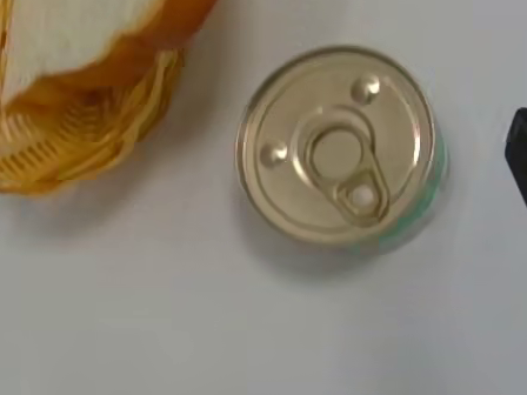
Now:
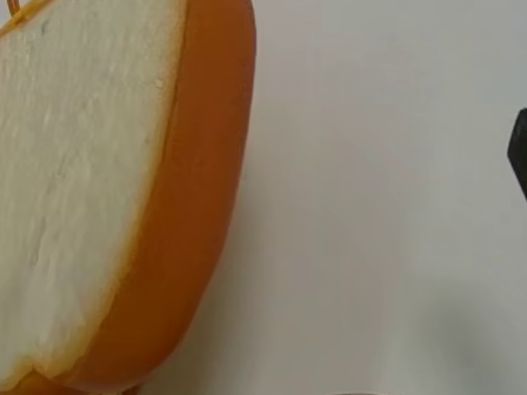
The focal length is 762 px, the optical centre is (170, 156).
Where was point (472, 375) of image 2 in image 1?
[397, 47]
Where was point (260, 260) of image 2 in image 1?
[250, 1]
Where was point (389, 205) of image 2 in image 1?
out of view
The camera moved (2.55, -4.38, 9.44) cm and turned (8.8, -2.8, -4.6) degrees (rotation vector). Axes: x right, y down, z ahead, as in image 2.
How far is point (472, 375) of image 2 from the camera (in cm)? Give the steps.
Match in image 1: (397, 47)
Lens distortion: small
Corrected for the turn = (397, 47) rotated by (-8.8, 2.8, 4.6) degrees = (440, 184)
Disparity in y = 184 - 375 = -191 px
Pixels from centre = 184 - 156 = 28 px
Depth = (focal length * move down - pixels from centre * move ahead) / disparity = (762 * (-4.38) - 28 * 9.44) / (-191) = (-3337.56 - 264.32) / (-191) = -3601.88 / (-191) = 18.9 cm
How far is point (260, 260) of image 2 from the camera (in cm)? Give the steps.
Match in image 1: (250, 1)
Lens distortion: small
Corrected for the turn = (250, 1) rotated by (-8.8, 2.8, 4.6) degrees = (293, 128)
Disparity in y = 128 - 260 = -132 px
Pixels from centre = 128 - 156 = -28 px
Depth = (focal length * move down - pixels from centre * move ahead) / disparity = (762 * (-4.38) - (-28) * 9.44) / (-132) = (-3337.56 - (-264.32)) / (-132) = -3073.24 / (-132) = 23.3 cm
